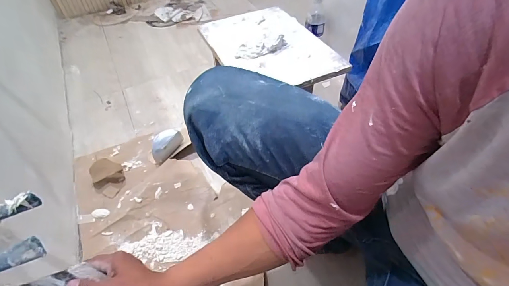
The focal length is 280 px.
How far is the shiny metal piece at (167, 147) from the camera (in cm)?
81.6
